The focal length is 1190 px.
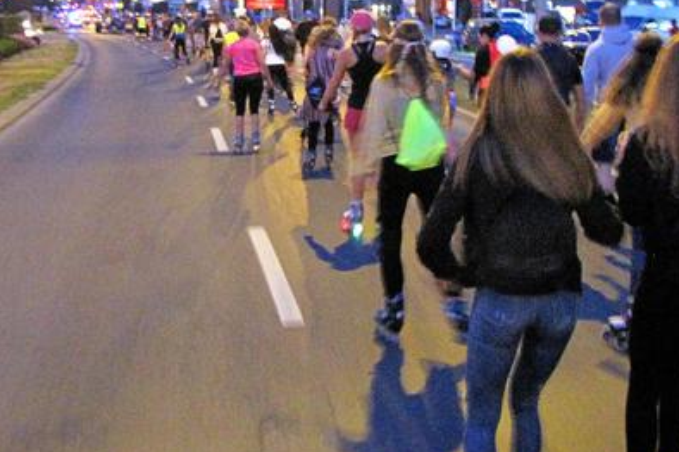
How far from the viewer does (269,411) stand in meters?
5.87

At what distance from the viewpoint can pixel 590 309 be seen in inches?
318

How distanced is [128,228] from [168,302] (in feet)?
9.41

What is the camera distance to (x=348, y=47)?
10961 millimetres

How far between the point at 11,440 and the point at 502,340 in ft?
8.22

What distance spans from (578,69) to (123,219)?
4.41 metres

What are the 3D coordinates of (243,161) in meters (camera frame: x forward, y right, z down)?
(15.57, -1.25, -0.85)

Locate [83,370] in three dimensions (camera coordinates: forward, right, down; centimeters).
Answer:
(651, -140, 79)

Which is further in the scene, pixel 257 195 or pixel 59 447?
pixel 257 195

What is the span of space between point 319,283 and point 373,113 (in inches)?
68.9

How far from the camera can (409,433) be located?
557 centimetres

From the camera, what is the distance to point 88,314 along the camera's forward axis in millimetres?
7696

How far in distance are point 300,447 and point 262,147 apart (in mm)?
11942

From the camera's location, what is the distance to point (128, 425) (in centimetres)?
563

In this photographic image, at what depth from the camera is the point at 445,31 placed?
54.1m

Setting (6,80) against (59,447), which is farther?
(6,80)

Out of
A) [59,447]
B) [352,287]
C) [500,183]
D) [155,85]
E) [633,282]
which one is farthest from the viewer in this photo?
[155,85]

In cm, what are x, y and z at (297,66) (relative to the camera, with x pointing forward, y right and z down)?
(3656, -130, -490)

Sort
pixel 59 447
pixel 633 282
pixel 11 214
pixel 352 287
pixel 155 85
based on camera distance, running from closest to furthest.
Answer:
pixel 59 447 → pixel 633 282 → pixel 352 287 → pixel 11 214 → pixel 155 85

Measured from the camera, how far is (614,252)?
10.1 metres

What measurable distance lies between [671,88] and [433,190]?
2783mm

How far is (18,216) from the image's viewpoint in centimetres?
1142

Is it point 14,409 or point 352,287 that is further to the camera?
point 352,287
